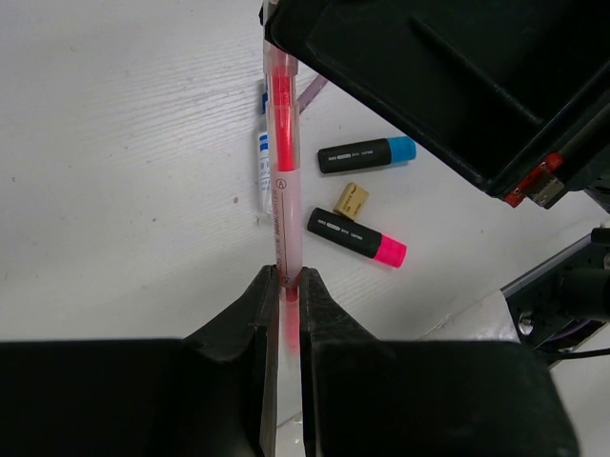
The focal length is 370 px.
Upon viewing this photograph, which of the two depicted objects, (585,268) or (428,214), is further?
(585,268)

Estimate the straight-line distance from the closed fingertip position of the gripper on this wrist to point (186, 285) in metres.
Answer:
0.195

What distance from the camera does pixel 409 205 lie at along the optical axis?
397 mm

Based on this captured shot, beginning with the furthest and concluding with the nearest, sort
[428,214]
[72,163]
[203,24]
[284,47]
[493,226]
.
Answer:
1. [493,226]
2. [428,214]
3. [203,24]
4. [72,163]
5. [284,47]

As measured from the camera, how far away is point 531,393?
0.031 m

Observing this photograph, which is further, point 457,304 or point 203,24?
point 457,304

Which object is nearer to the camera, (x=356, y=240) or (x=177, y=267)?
(x=177, y=267)

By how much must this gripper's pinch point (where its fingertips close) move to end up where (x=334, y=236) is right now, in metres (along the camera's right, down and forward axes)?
(0.031, -0.014, 0.203)

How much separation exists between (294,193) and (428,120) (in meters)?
0.048

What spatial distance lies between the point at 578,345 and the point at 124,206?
22.06 inches

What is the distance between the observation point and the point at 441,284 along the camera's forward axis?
410mm

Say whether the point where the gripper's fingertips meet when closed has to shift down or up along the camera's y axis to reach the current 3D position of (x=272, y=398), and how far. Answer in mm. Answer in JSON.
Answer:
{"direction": "down", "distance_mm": 25}

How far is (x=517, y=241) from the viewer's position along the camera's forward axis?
1.480ft

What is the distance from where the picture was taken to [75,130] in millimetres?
290

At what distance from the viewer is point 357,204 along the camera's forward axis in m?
0.365

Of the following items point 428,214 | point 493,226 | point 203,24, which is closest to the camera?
point 203,24

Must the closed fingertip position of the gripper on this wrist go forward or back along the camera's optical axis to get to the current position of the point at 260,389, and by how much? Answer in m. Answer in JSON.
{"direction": "back", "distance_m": 0.077}

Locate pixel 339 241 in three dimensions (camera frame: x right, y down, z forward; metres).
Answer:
(0.031, 0.007, 0.356)

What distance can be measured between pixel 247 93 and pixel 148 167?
11.0cm

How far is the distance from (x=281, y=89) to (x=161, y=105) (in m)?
0.241

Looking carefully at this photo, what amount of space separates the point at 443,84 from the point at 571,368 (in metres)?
0.527

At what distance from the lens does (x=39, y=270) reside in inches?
11.00

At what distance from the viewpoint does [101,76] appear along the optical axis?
11.70 inches

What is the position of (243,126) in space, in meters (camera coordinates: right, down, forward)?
(-0.058, -0.097, 0.337)

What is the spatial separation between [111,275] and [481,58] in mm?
294

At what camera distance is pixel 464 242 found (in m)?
0.422

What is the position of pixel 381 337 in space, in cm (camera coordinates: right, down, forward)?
(7.6, 10.6, 38.1)
